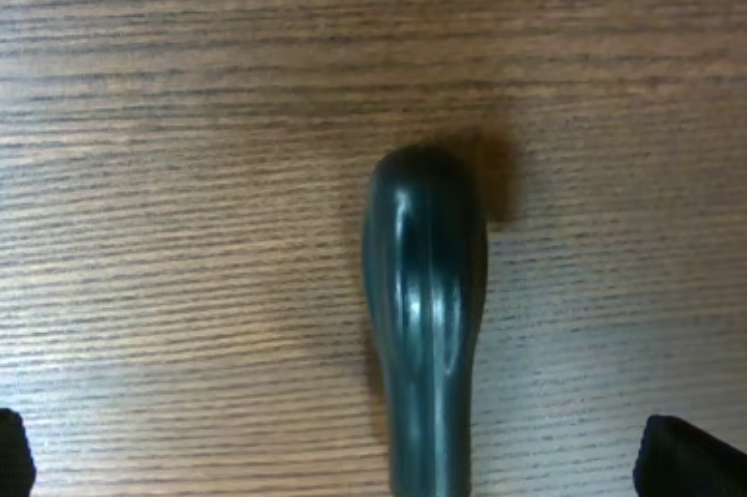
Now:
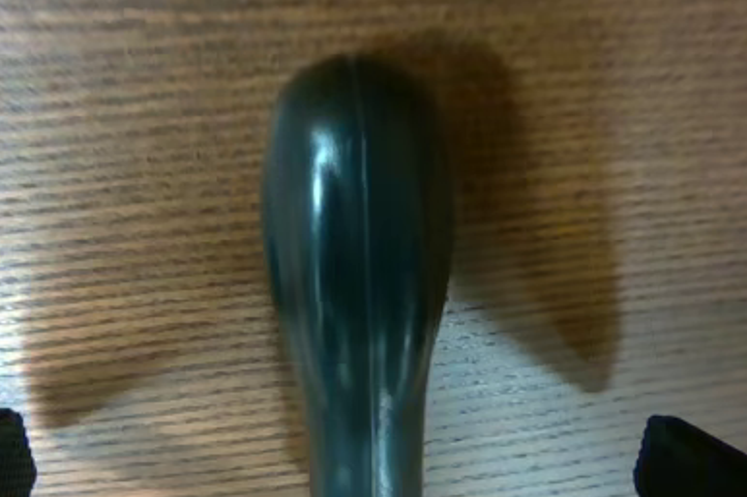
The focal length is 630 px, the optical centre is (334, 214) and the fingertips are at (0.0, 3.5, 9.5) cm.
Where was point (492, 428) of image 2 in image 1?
[525, 414]
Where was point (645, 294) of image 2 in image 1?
[636, 311]
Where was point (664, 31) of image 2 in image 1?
[633, 124]
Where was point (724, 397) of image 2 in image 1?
[707, 395]
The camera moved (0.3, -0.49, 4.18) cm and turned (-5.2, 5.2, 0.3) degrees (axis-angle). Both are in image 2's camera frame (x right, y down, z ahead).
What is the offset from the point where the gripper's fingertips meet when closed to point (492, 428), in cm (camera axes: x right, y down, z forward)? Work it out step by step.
Same point in image 1: (525, 414)
Lens distortion: small
Corrected for the turn = (525, 414) rotated by (5.2, -5.2, -0.3) degrees = (461, 348)
Parallax in y = 348 - 428 = -80 px
Pixels from centre = 348 - 214 = 134 px
Depth = (focal length * move down - pixels from centre * move ahead) / parallax = (630 * (-0.49) - 134 * 4.18) / (-80) = (-308.7 - 560.12) / (-80) = -868.82 / (-80) = 10.9 cm
Right of the camera = (x - centre x) * depth / focal length = (492 - 334) * 10.9 / 630 = 2.7 cm
Down from the camera = (y - centre y) * depth / focal length = (428 - 214) * 10.9 / 630 = 3.7 cm
From the fingertips = (right, down, depth) - fingertips = (2.7, 3.7, 10.9) - (0.0, 3.5, 9.5) = (2.7, 0.2, 1.4) cm
Between the fingers? maybe
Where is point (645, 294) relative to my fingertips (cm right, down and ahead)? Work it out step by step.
Same point in image 1: (636, 311)
Lens distortion: small
Corrected for the turn = (636, 311) rotated by (5.2, -5.2, -0.3) degrees = (566, 249)
Parallax in x = 566 - 645 = -79 px
Pixels from centre = 566 - 334 = 232 px
Depth = (focal length * move right - pixels from centre * move ahead) / parallax = (630 * 0.3 - 232 * 4.18) / (-79) = (189 - 969.76) / (-79) = -780.76 / (-79) = 9.9 cm
Right of the camera = (x - centre x) * depth / focal length = (645 - 334) * 9.9 / 630 = 4.9 cm
Down from the camera = (y - centre y) * depth / focal length = (294 - 214) * 9.9 / 630 = 1.3 cm
From the fingertips = (right, down, depth) - fingertips = (4.9, 1.3, 9.9) - (0.0, 3.5, 9.5) = (4.9, -2.2, 0.4) cm
Between the fingers? no
